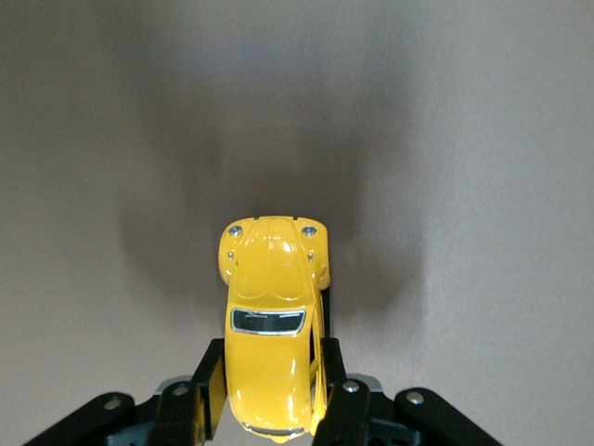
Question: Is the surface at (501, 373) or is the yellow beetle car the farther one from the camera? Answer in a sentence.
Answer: Of the pair the surface at (501, 373) and the yellow beetle car, the one farther out is the surface at (501, 373).

